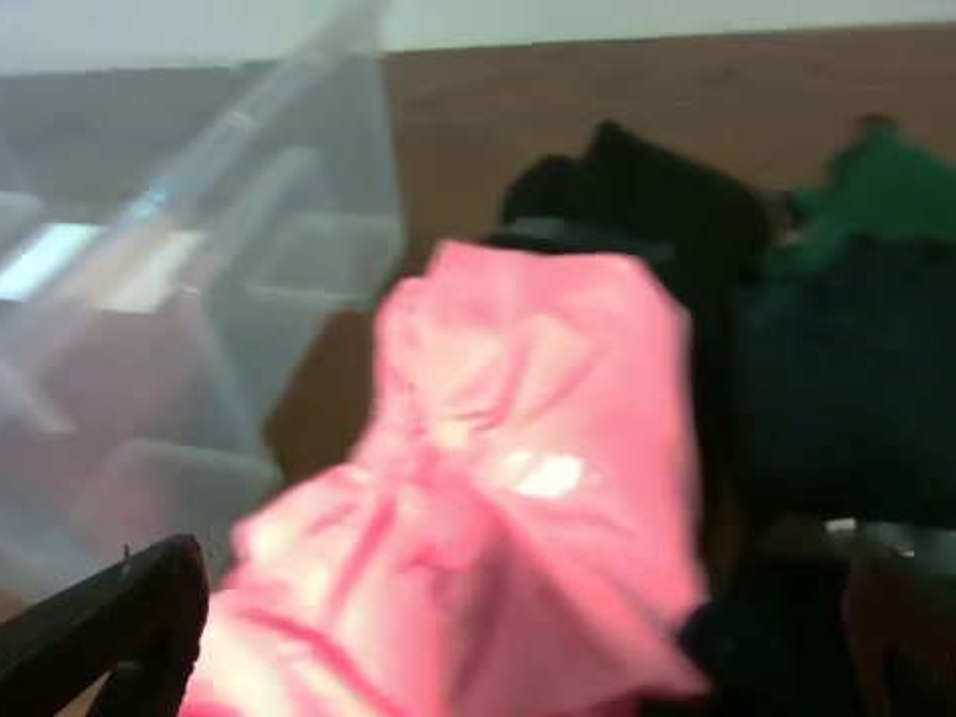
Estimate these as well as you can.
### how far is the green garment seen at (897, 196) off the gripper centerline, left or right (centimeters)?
Right 16.3 cm

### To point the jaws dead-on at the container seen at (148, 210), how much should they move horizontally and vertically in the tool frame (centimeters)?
Left 10.3 cm, up 3.5 cm

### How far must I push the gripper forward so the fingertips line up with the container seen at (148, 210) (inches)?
Approximately 4.0 in

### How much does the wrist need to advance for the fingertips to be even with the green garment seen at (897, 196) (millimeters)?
Approximately 218 mm

